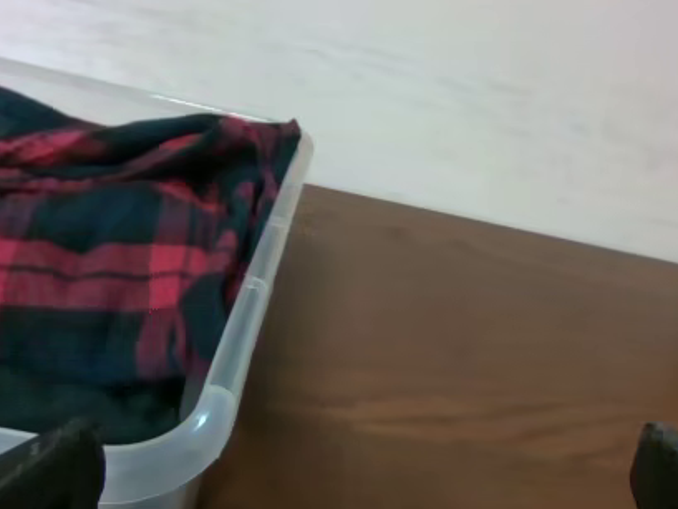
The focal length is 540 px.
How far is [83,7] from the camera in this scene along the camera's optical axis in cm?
54.7

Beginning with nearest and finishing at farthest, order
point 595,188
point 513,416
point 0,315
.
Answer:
point 0,315 < point 513,416 < point 595,188

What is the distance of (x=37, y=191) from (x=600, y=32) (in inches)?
21.03

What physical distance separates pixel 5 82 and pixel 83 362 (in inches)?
9.21

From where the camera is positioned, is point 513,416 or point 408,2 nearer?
point 513,416

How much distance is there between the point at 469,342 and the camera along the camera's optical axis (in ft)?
1.40

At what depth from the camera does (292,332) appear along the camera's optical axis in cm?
39.3

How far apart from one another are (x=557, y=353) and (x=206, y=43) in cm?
45.1

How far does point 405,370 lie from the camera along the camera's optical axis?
14.98 inches

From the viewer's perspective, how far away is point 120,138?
280mm

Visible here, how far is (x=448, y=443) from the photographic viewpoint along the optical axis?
0.33 metres

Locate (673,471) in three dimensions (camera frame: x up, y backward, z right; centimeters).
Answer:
(-3.3, -7.9, 5.2)

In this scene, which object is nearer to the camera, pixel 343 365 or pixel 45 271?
pixel 45 271

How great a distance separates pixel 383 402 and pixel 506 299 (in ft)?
0.66

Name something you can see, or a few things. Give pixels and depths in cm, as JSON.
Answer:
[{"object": "container", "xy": [231, 385], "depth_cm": 15.4}, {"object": "plaid cloth", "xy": [42, 251], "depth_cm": 20.7}]

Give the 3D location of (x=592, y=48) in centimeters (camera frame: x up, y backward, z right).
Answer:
(21.3, -54.5, 26.3)

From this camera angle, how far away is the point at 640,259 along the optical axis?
64.4 centimetres

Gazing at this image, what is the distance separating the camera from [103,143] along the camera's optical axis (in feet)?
0.90
